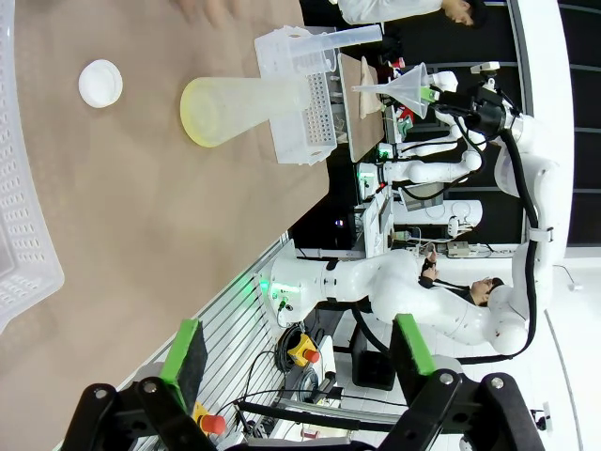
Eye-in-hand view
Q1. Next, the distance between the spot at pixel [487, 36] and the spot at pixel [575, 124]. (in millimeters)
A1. 1793

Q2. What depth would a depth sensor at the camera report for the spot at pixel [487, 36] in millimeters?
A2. 3837

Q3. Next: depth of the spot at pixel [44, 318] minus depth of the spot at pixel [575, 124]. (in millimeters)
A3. -3238

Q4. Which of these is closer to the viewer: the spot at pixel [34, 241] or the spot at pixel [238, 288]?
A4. spot at pixel [34, 241]

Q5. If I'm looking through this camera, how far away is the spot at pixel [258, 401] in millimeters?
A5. 853

